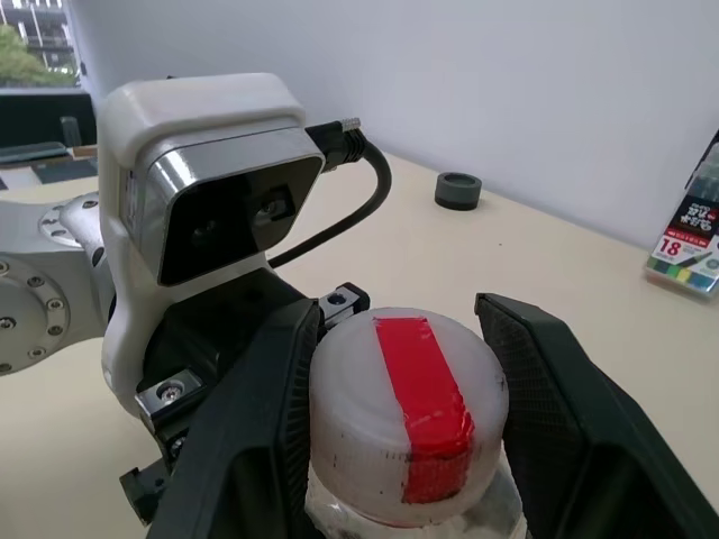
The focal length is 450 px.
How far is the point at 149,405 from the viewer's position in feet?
0.396

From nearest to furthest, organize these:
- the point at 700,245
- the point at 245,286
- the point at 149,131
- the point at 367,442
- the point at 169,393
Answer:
the point at 367,442 < the point at 149,131 < the point at 169,393 < the point at 245,286 < the point at 700,245

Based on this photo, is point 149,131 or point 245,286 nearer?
point 149,131

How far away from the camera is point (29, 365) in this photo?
18.9 centimetres

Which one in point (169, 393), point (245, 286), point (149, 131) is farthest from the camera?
point (245, 286)

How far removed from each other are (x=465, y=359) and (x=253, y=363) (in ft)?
0.125

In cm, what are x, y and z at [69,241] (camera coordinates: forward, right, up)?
(18.2, -11.8, 1.2)

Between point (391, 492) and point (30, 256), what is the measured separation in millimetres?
169

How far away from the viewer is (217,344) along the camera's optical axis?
13.4cm

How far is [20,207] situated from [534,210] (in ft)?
2.066

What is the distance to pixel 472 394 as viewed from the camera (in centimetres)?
7.6

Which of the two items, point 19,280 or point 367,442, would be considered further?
point 19,280

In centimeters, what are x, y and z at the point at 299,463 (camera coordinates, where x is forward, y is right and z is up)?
(6.8, -0.8, -3.0)

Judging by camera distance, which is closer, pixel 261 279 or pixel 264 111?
pixel 264 111

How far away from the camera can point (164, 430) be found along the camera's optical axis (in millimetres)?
121

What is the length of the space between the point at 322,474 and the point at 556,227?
0.615 metres

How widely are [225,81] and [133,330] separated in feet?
0.276

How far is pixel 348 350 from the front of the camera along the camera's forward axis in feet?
0.275

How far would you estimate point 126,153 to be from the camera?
0.308 ft

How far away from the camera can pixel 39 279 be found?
0.175 metres

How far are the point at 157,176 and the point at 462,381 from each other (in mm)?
73

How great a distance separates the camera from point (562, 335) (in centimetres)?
7.6

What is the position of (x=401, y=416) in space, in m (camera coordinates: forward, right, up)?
(0.071, 0.008, -0.023)
